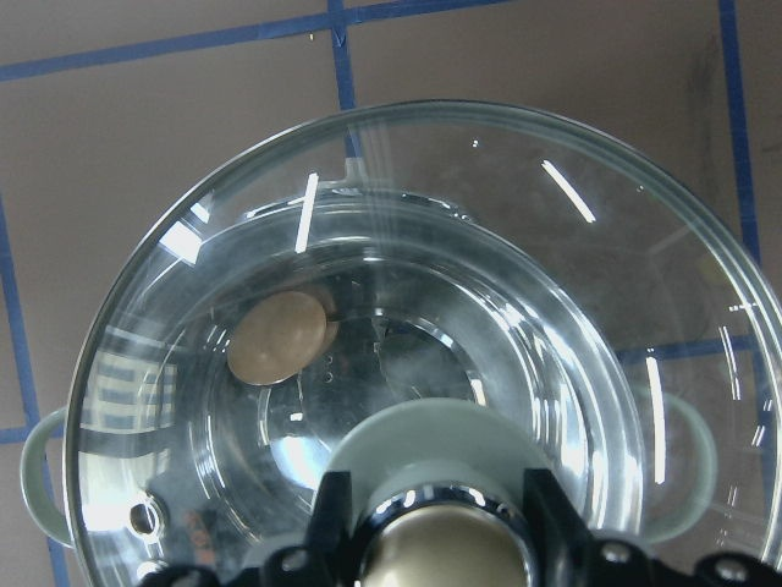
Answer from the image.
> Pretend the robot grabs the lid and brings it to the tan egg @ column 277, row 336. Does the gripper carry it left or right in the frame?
Left
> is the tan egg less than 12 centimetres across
Yep
